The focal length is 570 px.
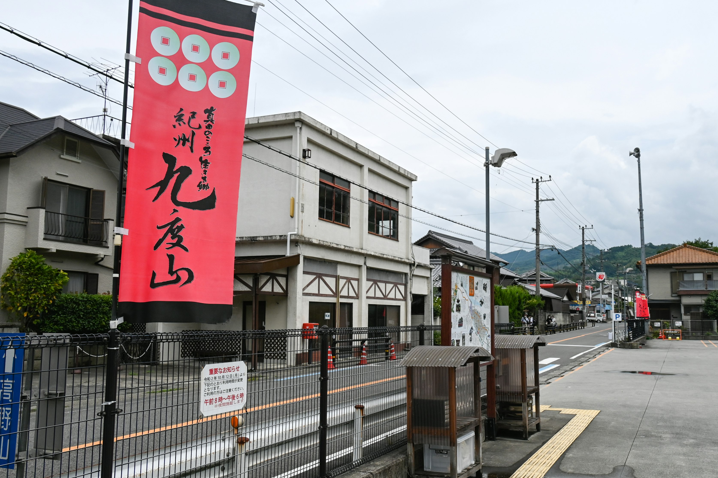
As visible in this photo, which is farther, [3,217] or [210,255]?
[3,217]

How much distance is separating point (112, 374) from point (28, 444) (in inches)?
22.8

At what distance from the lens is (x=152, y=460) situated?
3908 millimetres

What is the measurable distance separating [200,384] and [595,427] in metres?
8.37

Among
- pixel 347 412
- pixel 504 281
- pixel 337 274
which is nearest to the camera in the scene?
pixel 347 412

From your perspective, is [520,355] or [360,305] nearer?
[520,355]

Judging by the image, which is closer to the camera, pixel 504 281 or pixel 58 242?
pixel 58 242

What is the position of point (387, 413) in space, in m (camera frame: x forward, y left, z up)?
(7.21, -0.36, -2.20)

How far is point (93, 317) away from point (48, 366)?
19.3 metres

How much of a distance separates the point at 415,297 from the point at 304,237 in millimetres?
14217

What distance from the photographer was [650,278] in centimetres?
6256

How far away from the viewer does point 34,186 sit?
21697 mm

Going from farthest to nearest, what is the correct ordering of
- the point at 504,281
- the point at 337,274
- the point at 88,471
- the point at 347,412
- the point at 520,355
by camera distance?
the point at 504,281, the point at 337,274, the point at 520,355, the point at 347,412, the point at 88,471

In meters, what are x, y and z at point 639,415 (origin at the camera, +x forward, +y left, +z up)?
(11.36, -5.64, -3.54)

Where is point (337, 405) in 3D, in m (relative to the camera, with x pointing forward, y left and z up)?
(6.27, 0.24, -1.82)

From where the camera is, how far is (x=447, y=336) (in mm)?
7249

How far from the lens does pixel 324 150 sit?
79.6 ft

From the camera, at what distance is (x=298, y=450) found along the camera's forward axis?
219 inches

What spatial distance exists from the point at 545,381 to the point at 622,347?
19226 mm

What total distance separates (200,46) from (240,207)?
18426 mm

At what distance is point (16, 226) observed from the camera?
21042mm

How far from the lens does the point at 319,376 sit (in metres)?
5.80

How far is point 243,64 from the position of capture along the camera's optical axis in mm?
5610
